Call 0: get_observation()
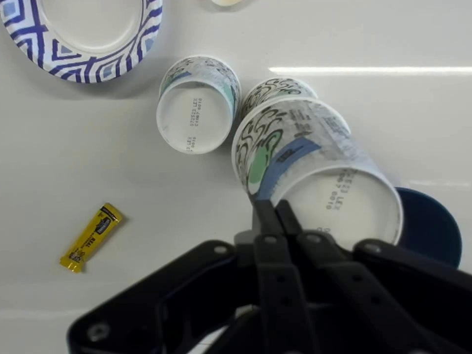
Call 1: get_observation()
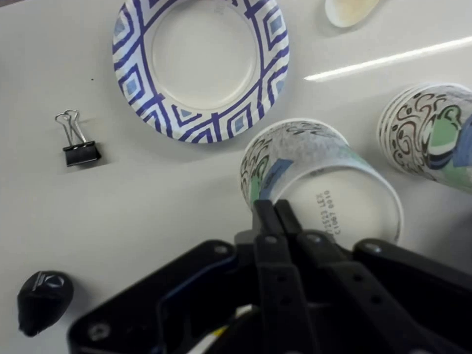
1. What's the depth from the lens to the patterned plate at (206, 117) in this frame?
About 0.345 metres.
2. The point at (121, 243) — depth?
About 0.399 metres.
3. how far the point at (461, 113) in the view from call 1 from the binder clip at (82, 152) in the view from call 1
About 0.328 metres.
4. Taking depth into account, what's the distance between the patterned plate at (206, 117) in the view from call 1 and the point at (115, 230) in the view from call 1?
About 0.165 metres.
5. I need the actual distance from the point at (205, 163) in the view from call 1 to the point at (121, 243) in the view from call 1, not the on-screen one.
About 0.135 metres.
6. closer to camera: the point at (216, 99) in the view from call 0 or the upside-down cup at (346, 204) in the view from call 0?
The upside-down cup at (346, 204) in the view from call 0.
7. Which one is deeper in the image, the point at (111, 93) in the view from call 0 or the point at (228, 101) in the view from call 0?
The point at (111, 93) in the view from call 0.
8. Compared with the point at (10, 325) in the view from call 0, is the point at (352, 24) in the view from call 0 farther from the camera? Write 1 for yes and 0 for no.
0
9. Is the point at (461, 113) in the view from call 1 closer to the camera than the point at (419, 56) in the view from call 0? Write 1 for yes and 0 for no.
1
